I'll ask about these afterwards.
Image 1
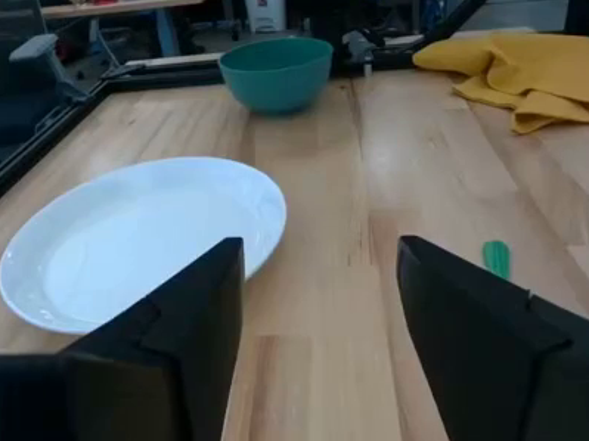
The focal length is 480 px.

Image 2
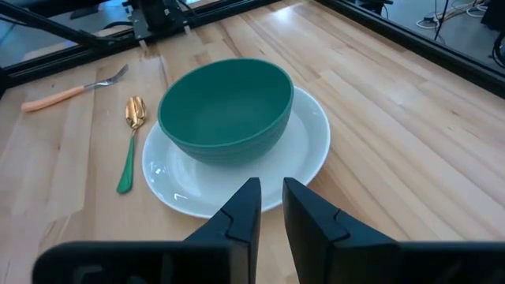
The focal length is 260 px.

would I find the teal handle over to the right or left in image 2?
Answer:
Left
